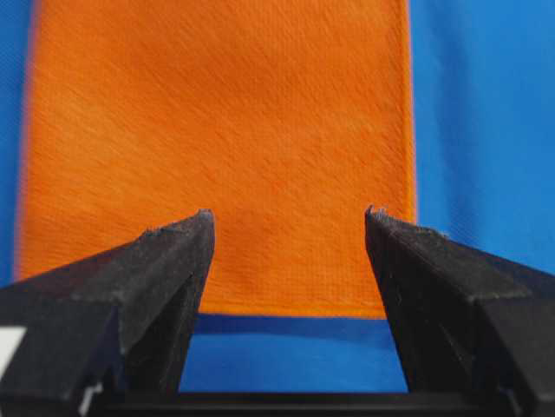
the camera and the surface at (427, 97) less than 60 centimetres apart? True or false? true
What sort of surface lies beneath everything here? a blue, fabric-like surface
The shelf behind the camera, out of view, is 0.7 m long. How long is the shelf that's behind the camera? 0.7 m
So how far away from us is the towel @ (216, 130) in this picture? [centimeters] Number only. 22.1
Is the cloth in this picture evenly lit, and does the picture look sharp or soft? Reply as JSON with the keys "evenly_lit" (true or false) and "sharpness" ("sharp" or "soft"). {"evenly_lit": true, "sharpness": "soft"}
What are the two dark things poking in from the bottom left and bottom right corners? black gripper fingers
